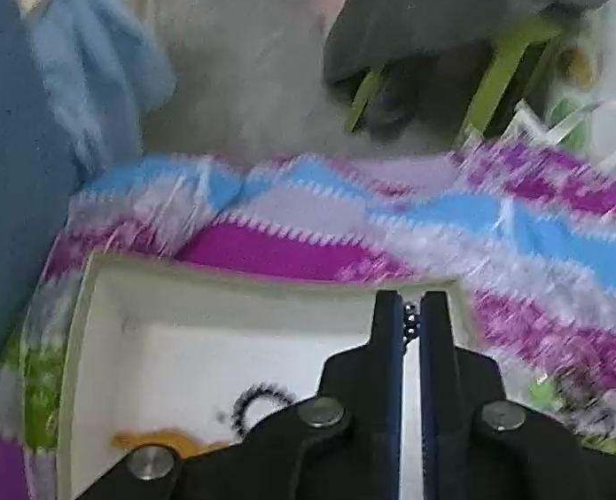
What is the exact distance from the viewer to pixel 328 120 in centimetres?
109.8

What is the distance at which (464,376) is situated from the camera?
92mm

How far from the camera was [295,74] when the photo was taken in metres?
1.154

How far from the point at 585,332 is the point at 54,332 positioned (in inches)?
16.79

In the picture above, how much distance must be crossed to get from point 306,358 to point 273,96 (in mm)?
812

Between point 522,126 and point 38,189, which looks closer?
point 38,189

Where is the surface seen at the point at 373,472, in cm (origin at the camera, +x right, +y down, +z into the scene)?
(0.9, 3.4, 7.7)

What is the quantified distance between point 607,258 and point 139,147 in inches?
20.75

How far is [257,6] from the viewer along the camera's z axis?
49.68 inches

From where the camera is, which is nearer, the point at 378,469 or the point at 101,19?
the point at 378,469

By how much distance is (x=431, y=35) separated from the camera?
74.7 cm

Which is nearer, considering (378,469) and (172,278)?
(378,469)

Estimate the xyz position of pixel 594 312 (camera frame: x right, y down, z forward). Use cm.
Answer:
(25.4, 6.4, 44.3)

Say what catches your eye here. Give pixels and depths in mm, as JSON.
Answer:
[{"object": "white box", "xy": [95, 293], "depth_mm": 324}]

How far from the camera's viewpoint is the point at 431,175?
1.942ft

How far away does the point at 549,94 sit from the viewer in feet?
2.972

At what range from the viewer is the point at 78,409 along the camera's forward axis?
28.8 centimetres

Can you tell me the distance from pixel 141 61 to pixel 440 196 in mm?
351
